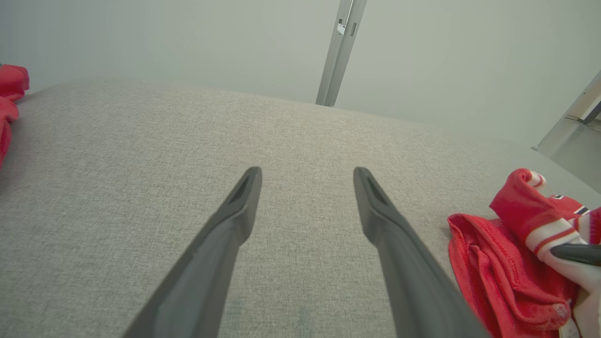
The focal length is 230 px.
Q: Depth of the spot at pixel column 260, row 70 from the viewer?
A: 69.7 centimeters
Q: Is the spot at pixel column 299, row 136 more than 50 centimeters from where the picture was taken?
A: no
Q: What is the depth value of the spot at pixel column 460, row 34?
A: 68.2 centimeters
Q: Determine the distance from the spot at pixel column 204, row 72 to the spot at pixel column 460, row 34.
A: 79.0 centimeters
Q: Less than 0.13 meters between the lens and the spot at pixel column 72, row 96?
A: no
